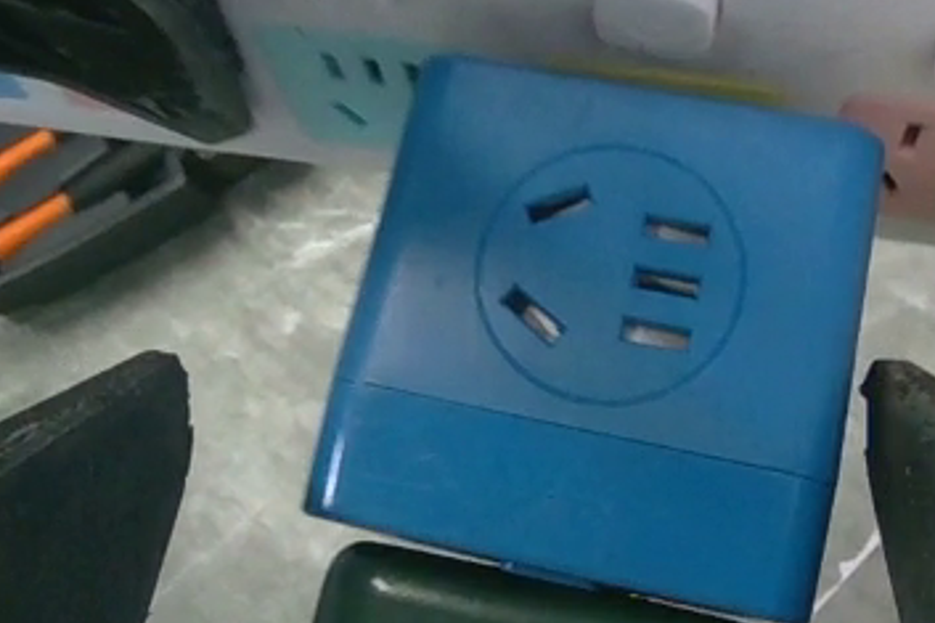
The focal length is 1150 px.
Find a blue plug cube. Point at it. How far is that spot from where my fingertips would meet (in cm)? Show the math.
Where the fingertips would meet: at (522, 383), depth ≈ 14.9 cm
Blue plug cube: at (589, 401), depth ≈ 12.8 cm
Ahead = object depth - fingertip depth = 12.8 - 14.9 = -2.1 cm
Right of the fingertips ≈ 0.8 cm
Down from the fingertips ≈ -0.1 cm
Total distance = √(ahead² + right² + down²) = √((-2.1)² + 0.8² + (-0.1)²) = 2.2 cm
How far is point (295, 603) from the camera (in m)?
0.344
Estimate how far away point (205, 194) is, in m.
0.388
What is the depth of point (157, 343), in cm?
39.2
